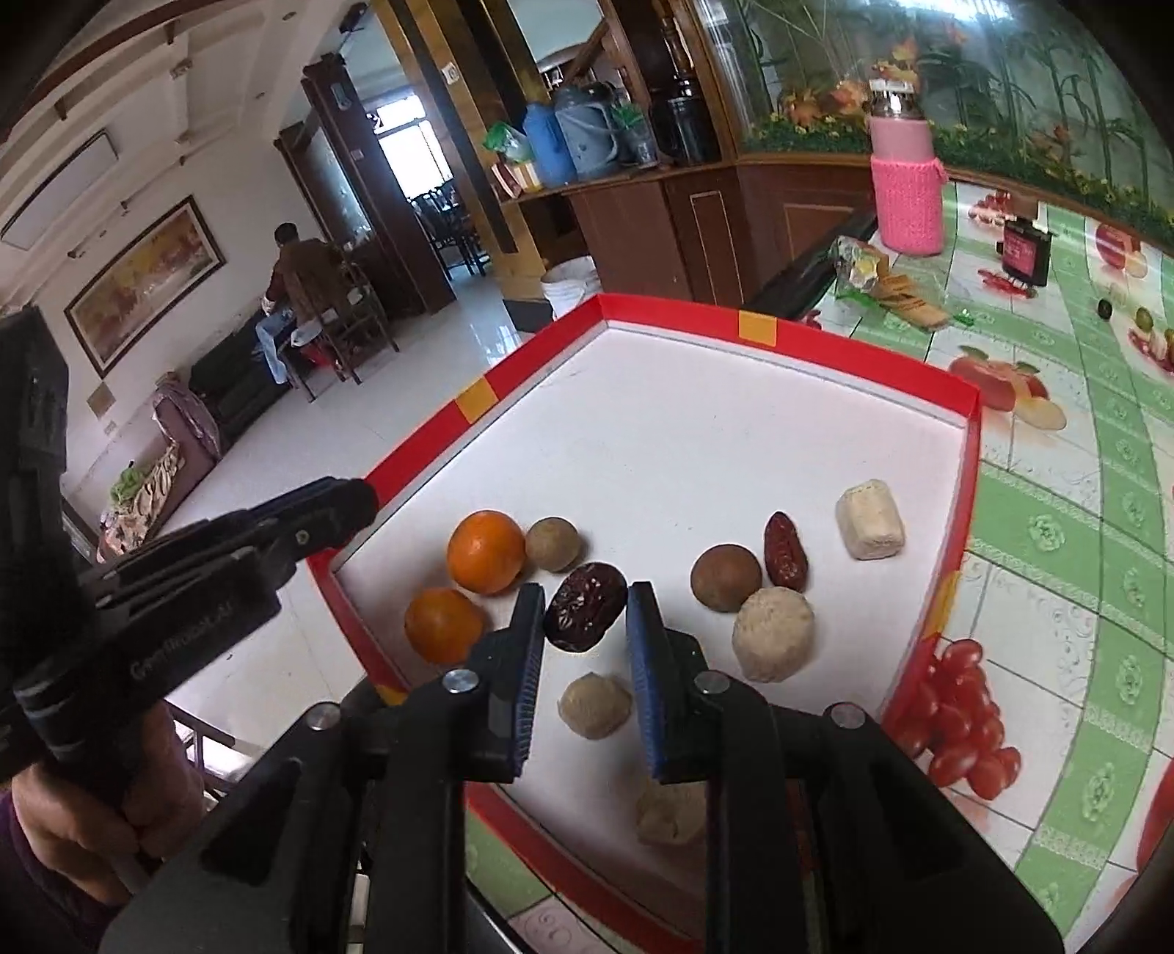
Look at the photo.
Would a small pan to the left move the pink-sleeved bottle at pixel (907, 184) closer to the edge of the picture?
yes

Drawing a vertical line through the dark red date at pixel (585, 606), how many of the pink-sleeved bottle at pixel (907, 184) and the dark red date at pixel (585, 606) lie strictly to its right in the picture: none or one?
one

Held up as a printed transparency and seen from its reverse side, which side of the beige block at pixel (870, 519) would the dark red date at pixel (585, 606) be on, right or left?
right

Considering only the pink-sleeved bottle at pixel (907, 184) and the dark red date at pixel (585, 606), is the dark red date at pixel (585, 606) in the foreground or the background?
the foreground

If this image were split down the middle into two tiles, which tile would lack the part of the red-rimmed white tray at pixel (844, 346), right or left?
left

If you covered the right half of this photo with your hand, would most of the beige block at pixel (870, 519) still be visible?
no

